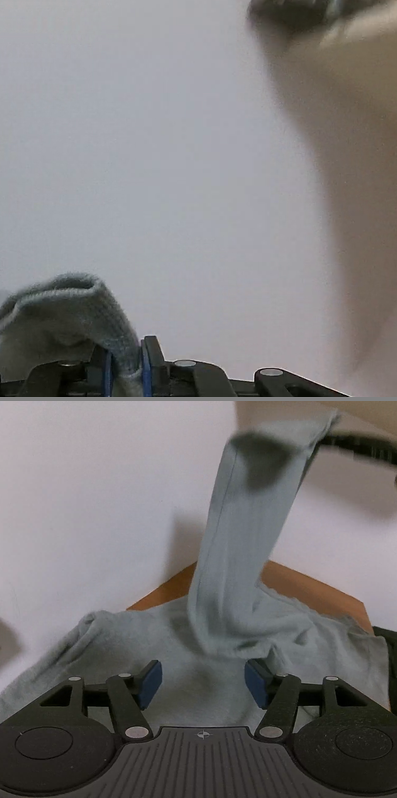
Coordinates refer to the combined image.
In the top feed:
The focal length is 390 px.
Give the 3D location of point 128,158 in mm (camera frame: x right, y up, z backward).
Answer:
(-55, 32, -302)

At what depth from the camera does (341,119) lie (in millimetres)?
328

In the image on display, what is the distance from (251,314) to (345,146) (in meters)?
0.18

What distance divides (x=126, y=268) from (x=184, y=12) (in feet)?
0.71

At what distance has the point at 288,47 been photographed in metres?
0.29

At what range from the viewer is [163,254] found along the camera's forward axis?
1.066 ft

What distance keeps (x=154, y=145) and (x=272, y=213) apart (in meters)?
0.12

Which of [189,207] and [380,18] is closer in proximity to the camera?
[380,18]

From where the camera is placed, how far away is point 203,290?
33.8 centimetres

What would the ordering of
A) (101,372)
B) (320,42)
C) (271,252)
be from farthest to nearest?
(271,252) → (320,42) → (101,372)

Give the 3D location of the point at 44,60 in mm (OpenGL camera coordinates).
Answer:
(-113, 111, -271)

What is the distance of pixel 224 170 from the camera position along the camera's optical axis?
0.32 m

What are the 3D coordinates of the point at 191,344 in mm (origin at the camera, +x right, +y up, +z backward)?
(-4, -134, -342)

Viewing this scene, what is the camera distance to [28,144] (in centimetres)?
28.1

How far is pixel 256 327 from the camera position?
0.36 meters

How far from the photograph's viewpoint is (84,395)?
79mm

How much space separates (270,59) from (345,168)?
0.12m

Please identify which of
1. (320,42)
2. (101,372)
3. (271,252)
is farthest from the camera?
(271,252)

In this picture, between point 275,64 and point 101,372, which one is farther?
point 275,64

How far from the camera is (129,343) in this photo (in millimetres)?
102

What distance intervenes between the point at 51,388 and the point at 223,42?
0.29 m
